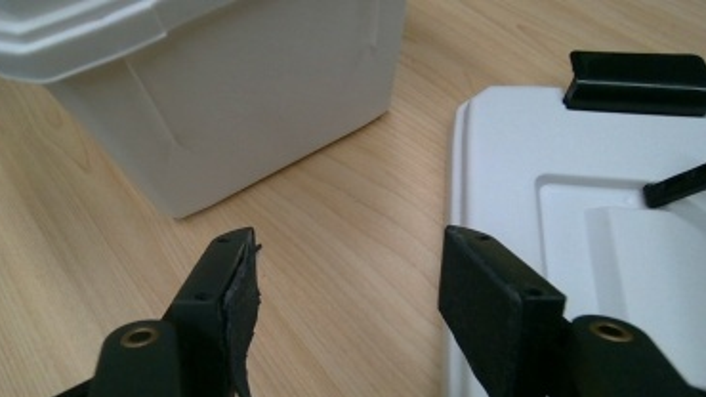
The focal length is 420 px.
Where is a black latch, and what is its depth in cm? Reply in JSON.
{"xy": [640, 81], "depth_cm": 20.9}
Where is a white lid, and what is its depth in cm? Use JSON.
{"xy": [581, 229], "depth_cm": 19.6}
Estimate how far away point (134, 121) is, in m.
0.16
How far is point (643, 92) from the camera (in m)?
0.21
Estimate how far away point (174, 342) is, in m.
0.06
